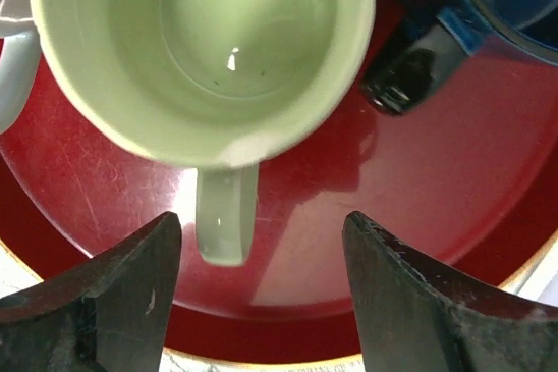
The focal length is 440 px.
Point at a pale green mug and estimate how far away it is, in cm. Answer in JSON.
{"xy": [204, 12], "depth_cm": 18.3}
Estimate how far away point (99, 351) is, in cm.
7.9
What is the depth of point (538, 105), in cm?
19.6
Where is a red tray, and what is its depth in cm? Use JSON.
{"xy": [467, 173], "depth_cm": 20.7}
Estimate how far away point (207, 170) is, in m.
0.132
